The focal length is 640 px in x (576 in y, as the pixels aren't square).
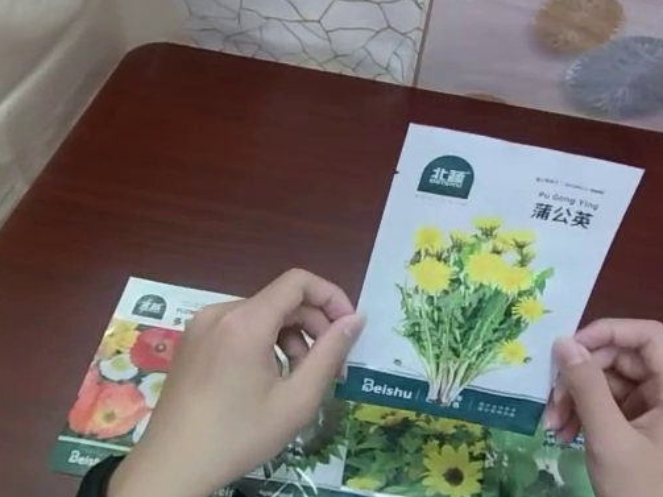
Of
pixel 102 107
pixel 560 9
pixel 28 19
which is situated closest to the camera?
pixel 28 19

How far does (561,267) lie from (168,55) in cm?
58.7

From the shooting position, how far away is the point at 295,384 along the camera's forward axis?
301 millimetres

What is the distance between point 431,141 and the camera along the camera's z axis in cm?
29.7

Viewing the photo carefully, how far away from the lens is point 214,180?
0.624m

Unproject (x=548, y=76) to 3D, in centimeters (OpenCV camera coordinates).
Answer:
(22.6, -19.8, 64.9)

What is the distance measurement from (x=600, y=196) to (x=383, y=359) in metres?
0.146

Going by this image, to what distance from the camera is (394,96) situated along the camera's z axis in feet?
2.360

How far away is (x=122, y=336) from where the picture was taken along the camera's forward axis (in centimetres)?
51.9

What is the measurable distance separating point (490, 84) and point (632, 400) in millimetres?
449

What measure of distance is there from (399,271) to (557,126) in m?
0.483

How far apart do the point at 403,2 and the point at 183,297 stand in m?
0.380

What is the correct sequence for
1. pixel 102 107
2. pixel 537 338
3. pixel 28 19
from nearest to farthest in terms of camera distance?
pixel 537 338 → pixel 28 19 → pixel 102 107

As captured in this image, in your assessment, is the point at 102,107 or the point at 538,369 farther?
the point at 102,107

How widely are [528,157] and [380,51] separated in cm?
43.1

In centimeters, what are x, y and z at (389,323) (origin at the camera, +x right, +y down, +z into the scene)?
(3.1, 4.4, 34.0)

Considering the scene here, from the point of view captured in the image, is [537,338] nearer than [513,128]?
Yes

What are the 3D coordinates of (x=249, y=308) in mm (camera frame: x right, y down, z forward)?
(-37, 30, 295)

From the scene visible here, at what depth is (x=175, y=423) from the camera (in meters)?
0.291

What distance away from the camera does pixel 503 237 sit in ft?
1.043

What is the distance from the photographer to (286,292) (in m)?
0.308

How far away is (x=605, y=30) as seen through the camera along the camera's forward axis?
577mm
